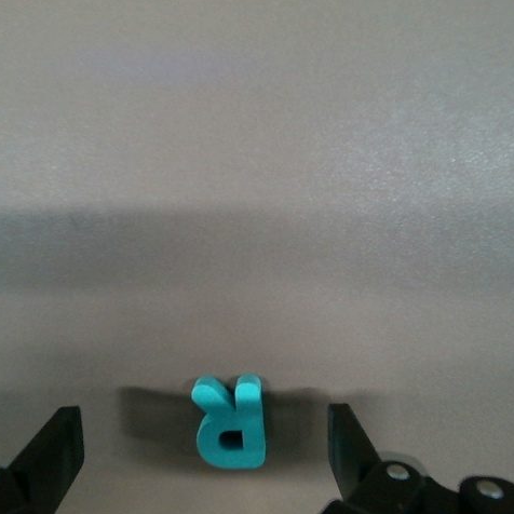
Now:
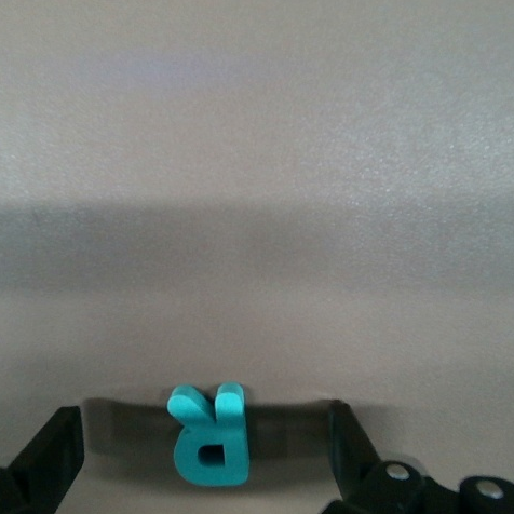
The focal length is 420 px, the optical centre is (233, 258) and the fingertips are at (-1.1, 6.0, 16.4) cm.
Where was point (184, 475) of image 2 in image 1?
[206, 458]
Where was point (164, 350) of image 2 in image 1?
[188, 344]
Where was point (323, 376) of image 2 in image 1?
[334, 369]
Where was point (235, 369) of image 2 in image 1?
[253, 362]
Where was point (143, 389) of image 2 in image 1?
[167, 379]
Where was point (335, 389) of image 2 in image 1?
[345, 381]
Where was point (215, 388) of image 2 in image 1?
[235, 379]
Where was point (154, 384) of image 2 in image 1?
[178, 375]
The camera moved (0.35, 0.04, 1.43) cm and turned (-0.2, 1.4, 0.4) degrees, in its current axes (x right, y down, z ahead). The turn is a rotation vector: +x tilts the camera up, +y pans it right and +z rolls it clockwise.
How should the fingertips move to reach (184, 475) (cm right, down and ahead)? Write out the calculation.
Match in image 1: (206, 458)
Lens distortion: small
With the camera's turn undone = (206, 458) rotated by (0.2, -1.4, -0.4) degrees = (197, 457)
Disparity in y = 457 - 475 = -18 px
Pixels from centre = 457 - 258 = 199 px
Depth = (focal length × move down - pixels from centre × move ahead) / disparity = (420 × 0.04 - 199 × 1.43) / (-18) = (16.8 - 284.57) / (-18) = -267.77 / (-18) = 14.9 cm
Right of the camera = (x - centre x) × depth / focal length = (184 - 233) × 14.9 / 420 = -1.7 cm
Down from the camera = (y - centre y) × depth / focal length = (475 - 258) × 14.9 / 420 = 7.7 cm
Offset = (right, down, depth) - fingertips = (-1.7, 7.7, 14.9) - (-1.1, 6.0, 16.4) = (-0.6, 1.7, -1.5) cm
Is that point where the fingertips would close? maybe
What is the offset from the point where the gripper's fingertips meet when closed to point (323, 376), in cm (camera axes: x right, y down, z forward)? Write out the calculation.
Match in image 1: (334, 369)
Lens distortion: small
With the camera's turn undone = (334, 369) rotated by (0.2, -1.4, -0.4) degrees = (324, 366)
Disparity in y = 366 - 376 = -10 px
Pixels from centre = 366 - 258 = 108 px
Depth = (focal length × move down - pixels from centre × move ahead) / disparity = (420 × 0.04 - 108 × 1.43) / (-10) = (16.8 - 154.44) / (-10) = -137.64 / (-10) = 13.8 cm
Right of the camera = (x - centre x) × depth / focal length = (323 - 233) × 13.8 / 420 = 3.0 cm
Down from the camera = (y - centre y) × depth / focal length = (376 - 258) × 13.8 / 420 = 3.9 cm
Offset = (right, down, depth) - fingertips = (3.0, 3.9, 13.8) - (-1.1, 6.0, 16.4) = (4.1, -2.1, -2.6) cm
Is that point where the fingertips would close? no
